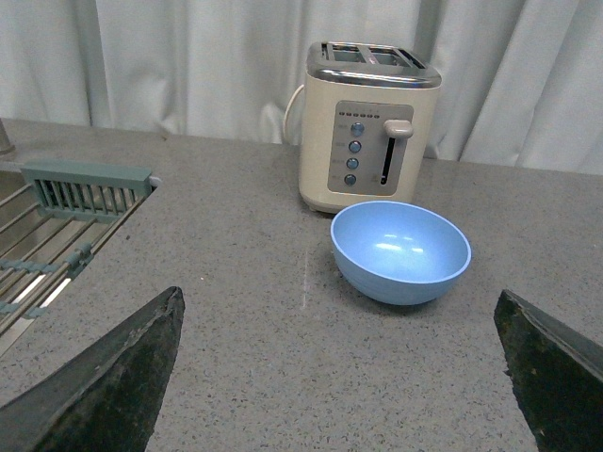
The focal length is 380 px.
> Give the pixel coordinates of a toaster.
column 369, row 141
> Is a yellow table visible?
no
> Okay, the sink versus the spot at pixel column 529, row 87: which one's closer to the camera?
not in view
